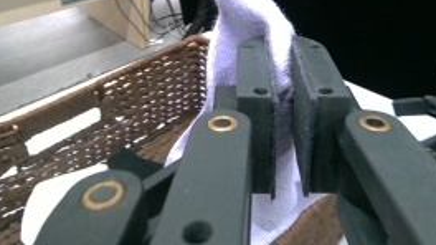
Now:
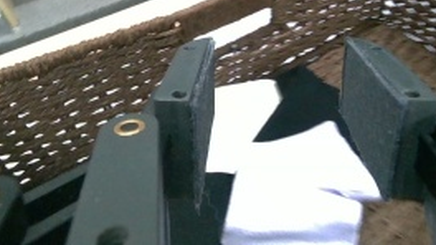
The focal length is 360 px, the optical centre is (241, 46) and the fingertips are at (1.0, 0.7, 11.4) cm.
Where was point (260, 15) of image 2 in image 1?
[90, 114]
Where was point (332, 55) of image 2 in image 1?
[160, 139]
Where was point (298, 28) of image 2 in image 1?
[125, 121]
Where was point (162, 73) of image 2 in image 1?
[2, 169]
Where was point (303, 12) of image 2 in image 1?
[127, 108]
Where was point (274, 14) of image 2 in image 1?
[103, 112]
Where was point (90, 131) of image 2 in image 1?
out of view
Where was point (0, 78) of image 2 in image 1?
out of view
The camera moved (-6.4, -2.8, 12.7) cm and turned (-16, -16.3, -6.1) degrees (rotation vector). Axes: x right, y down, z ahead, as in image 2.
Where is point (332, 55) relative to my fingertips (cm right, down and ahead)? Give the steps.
Match in image 1: (160, 139)
Lens distortion: small
With the camera's turn undone = (160, 139) rotated by (16, 16.3, 6.1) degrees = (261, 32)
Shift in x = 261 - 332 = -71 px
Pixels from centre = 261 - 241 = 20 px
Depth = (focal length * move right - pixels from centre * move ahead) / shift = (360 * (-6.4) - 20 * 12.7) / (-71) = (-2304 - 254) / (-71) = -2558 / (-71) = 36.0 cm
Right of the camera = (x - centre x) * depth / focal length = (332 - 241) * 36.0 / 360 = 9.1 cm
Down from the camera = (y - centre y) * depth / focal length = (55 - 46) * 36.0 / 360 = 0.9 cm
From the fingertips = (right, down, depth) - fingertips = (9.1, 0.9, 36.0) - (1.0, 0.7, 11.4) = (8.1, 0.2, 24.6) cm
If I closed now, would that point be between the fingertips? no
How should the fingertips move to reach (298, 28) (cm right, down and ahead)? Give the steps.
Match in image 1: (125, 121)
Lens distortion: small
With the camera's turn undone = (125, 121) rotated by (16, 16.3, 6.1) degrees = (231, 11)
Shift in x = 231 - 298 = -67 px
Pixels from centre = 231 - 241 = -10 px
Depth = (focal length * move right - pixels from centre * move ahead) / shift = (360 * (-6.4) - (-10) * 12.7) / (-67) = (-2304 - (-127)) / (-67) = -2177 / (-67) = 32.5 cm
Right of the camera = (x - centre x) * depth / focal length = (298 - 241) * 32.5 / 360 = 5.1 cm
Down from the camera = (y - centre y) * depth / focal length = (28 - 46) * 32.5 / 360 = -1.6 cm
From the fingertips = (right, down, depth) - fingertips = (5.1, -1.6, 32.5) - (1.0, 0.7, 11.4) = (4.1, -2.3, 21.1) cm
If I closed now, would that point be between the fingertips? no
